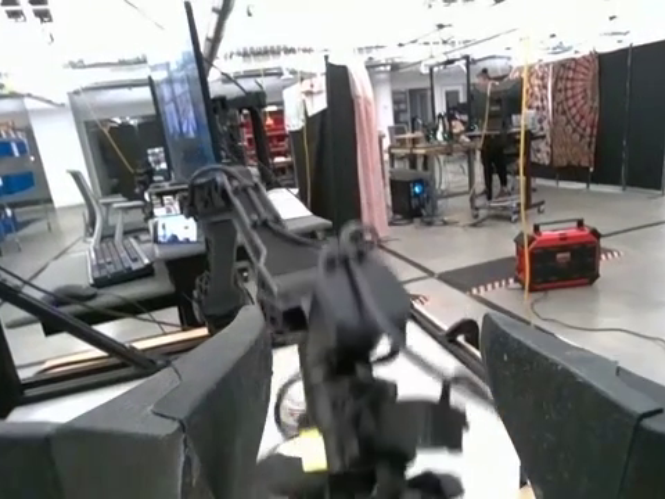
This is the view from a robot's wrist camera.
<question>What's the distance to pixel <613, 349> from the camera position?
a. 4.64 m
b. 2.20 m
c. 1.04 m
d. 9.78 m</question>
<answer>b</answer>
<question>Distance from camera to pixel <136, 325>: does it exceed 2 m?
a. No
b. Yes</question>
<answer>a</answer>
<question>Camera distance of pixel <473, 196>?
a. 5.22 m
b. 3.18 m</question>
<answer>a</answer>
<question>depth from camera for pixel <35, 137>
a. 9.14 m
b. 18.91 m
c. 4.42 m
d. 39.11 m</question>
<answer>c</answer>
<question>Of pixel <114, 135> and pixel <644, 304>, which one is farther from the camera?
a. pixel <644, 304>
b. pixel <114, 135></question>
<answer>b</answer>
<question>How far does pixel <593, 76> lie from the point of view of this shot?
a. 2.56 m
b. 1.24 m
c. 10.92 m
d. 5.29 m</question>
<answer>d</answer>
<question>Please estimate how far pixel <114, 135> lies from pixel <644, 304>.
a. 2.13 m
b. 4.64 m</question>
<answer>b</answer>
